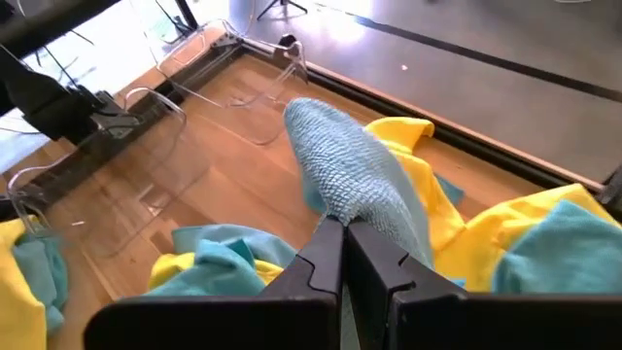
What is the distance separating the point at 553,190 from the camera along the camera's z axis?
0.400 metres

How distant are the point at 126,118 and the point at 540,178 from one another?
729 mm

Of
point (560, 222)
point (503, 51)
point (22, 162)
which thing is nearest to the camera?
point (560, 222)

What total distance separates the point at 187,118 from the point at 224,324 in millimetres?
677

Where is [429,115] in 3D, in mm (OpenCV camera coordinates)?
(183, -98, 516)

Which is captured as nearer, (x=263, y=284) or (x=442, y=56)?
(x=263, y=284)

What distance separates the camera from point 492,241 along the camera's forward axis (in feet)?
1.257

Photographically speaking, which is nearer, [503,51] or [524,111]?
[524,111]

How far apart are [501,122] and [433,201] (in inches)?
54.49

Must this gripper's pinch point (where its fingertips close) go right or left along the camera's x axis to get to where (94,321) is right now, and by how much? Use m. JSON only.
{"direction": "left", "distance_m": 0.036}

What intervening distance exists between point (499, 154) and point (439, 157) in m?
0.081

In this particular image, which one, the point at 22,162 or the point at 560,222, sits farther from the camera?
the point at 22,162

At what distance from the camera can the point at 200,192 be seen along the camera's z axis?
531 millimetres

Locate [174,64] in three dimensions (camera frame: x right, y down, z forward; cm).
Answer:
(-33.5, -25.9, 73.4)

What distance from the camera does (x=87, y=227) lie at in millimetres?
531

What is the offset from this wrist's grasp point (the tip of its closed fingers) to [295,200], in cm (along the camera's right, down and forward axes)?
(-4.4, 2.1, 37.9)

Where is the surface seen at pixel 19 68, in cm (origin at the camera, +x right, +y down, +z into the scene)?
(-46.8, -16.7, 49.2)

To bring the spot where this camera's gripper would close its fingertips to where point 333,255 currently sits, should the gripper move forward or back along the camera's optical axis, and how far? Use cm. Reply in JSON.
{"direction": "back", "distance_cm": 3.4}

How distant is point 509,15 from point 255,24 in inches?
70.76

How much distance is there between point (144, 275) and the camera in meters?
0.462

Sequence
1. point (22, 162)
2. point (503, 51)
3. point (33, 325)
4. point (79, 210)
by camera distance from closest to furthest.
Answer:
point (33, 325)
point (79, 210)
point (22, 162)
point (503, 51)

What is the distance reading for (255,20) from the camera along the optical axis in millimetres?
2529

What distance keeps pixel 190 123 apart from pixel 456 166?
1.641 feet

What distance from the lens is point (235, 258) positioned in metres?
0.350

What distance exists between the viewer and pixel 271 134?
576 millimetres

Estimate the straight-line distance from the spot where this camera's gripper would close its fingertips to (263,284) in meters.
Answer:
0.266

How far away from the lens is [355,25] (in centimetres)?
222.5
